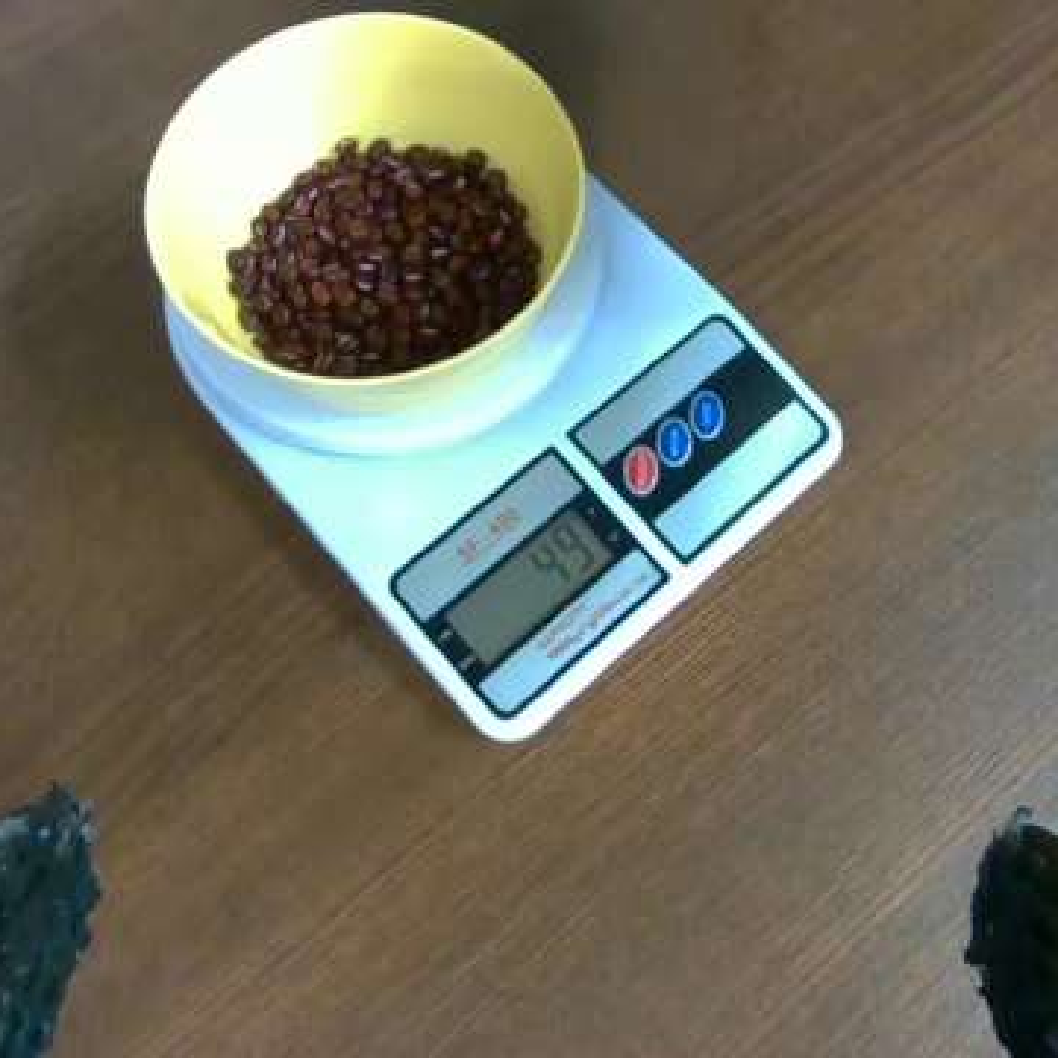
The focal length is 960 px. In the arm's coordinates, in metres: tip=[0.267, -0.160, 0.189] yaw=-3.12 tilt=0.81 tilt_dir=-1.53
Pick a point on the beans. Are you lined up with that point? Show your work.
Beans: pixel (386, 257)
Going straight down, the gripper lands at: (558, 876)
Offset right in the image ≈ -0.051 m
Offset up in the image ≈ 0.176 m
Image right, in the arm's axes = (cos(yaw), sin(yaw)) = (cos(-3.12), sin(-3.12)) = (-1.000, -0.022)
Image up, in the arm's axes = (-sin(yaw), cos(yaw)) = (0.022, -1.000)
Move = offset right × image right + offset up × image up = -0.051 × (-1.000, -0.022) + 0.176 × (0.022, -1.000) = (0.055, -0.175) m
Goal = tip + move = (0.267, -0.160) + (0.055, -0.175) = (0.322, -0.335) m
Length of the move = √(0.055² + (-0.175)²) = 0.183 m
Lined up (within 0.02 m)? 0.183 ≥ 0.02, so no
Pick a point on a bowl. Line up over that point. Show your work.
Bowl: pixel (239, 133)
Going straight down, the gripper lands at: (558, 876)
Offset right in the image ≈ -0.095 m
Offset up in the image ≈ 0.208 m
Image right, in the arm's axes = (cos(yaw), sin(yaw)) = (cos(-3.12), sin(-3.12)) = (-1.000, -0.022)
Image up, in the arm's axes = (-sin(yaw), cos(yaw)) = (0.022, -1.000)
Move = offset right × image right + offset up × image up = -0.095 × (-1.000, -0.022) + 0.208 × (0.022, -1.000) = (0.100, -0.206) m
Goal = tip + move = (0.267, -0.160) + (0.100, -0.206) = (0.367, -0.366) m
Length of the move = √(0.100² + (-0.206)²) = 0.229 m
Already lined up (within 0.02 m)? 0.229 ≥ 0.02, so no
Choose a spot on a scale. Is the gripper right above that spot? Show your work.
Scale: pixel (739, 501)
Going straight down, the gripper lands at: (558, 876)
Offset right in the image ≈ 0.057 m
Offset up in the image ≈ 0.113 m
Image right, in the arm's axes = (cos(yaw), sin(yaw)) = (cos(-3.12), sin(-3.12)) = (-1.000, -0.022)
Image up, in the arm's axes = (-sin(yaw), cos(yaw)) = (0.022, -1.000)
Move = offset right × image right + offset up × image up = 0.057 × (-1.000, -0.022) + 0.113 × (0.022, -1.000) = (-0.055, -0.114) m
Goal = tip + move = (0.267, -0.160) + (-0.055, -0.114) = (0.212, -0.274) m
Length of the move = √((-0.055)² + (-0.114)²) = 0.127 m
Lined up (within 0.02 m)? 0.127 ≥ 0.02, so no
